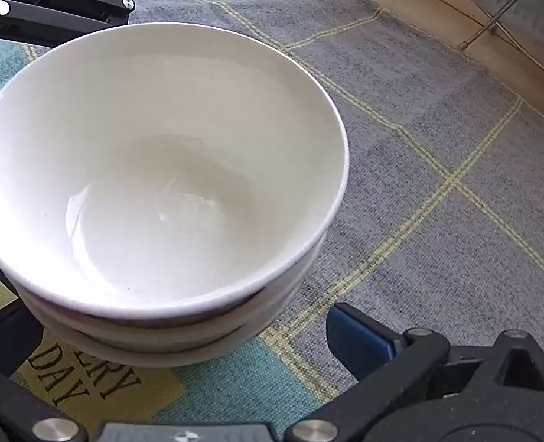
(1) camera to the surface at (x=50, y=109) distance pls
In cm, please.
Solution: 12.3 cm
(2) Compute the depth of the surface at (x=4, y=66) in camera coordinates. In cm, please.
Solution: 25.2 cm
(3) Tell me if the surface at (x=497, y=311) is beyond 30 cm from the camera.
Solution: No
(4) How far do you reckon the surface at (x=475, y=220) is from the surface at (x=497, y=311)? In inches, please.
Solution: 2.3 in
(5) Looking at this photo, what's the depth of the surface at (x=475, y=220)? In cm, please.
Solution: 24.3 cm
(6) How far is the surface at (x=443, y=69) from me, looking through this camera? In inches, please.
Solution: 13.3 in
